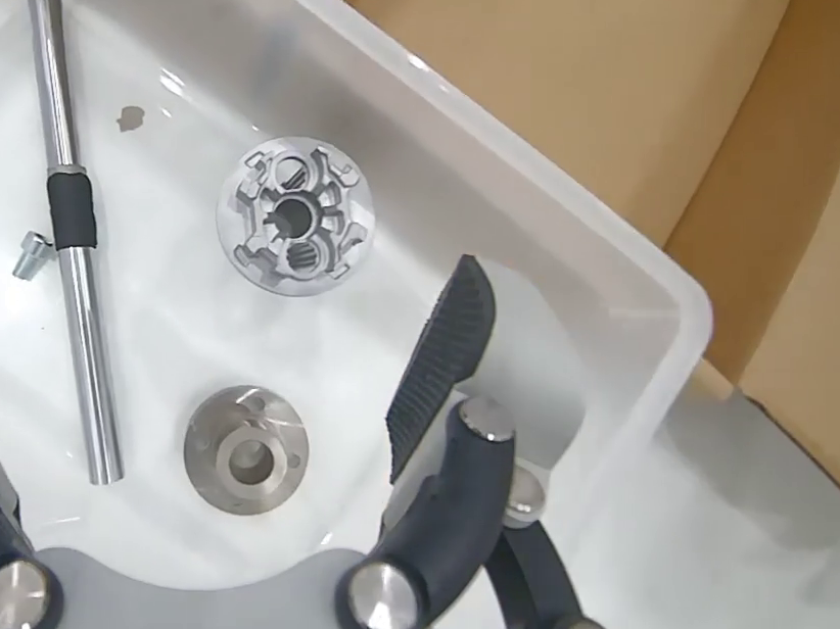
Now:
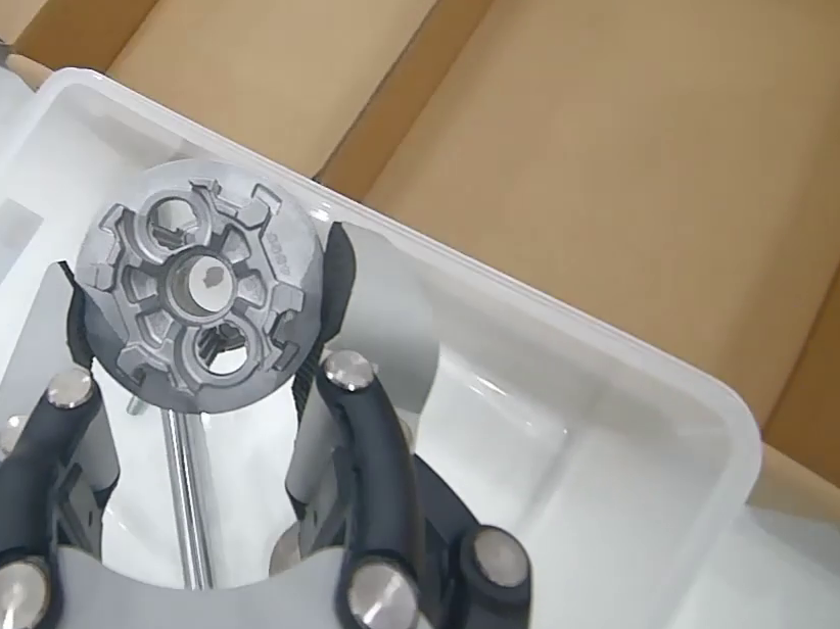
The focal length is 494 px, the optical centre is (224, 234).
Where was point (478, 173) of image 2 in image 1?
[420, 53]
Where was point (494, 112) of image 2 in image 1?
out of view
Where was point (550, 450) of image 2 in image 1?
hidden
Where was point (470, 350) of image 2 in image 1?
[400, 229]
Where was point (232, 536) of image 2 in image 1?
[136, 412]
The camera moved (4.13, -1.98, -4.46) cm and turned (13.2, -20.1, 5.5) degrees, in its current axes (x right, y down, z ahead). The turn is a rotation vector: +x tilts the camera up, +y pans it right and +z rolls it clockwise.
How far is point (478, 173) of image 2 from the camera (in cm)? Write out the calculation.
Match in image 1: (420, 53)
Lens distortion: small
Corrected for the turn = (420, 53) rotated by (-13.2, 20.1, -5.5) degrees = (623, 120)
Parallax in x = 623 - 478 = 145 px
Pixels from centre = 623 - 224 = 399 px
Depth = (focal length * move right - pixels from centre * move ahead) / parallax = (494 * 4.13 - 399 * (-4.46)) / 145 = (2040.22 - (-1779.54)) / 145 = 3819.76 / 145 = 26.3 cm
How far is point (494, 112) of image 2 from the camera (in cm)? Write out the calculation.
Match in image 1: out of view, so can't triangulate
Estimated depth ~ 27.0 cm
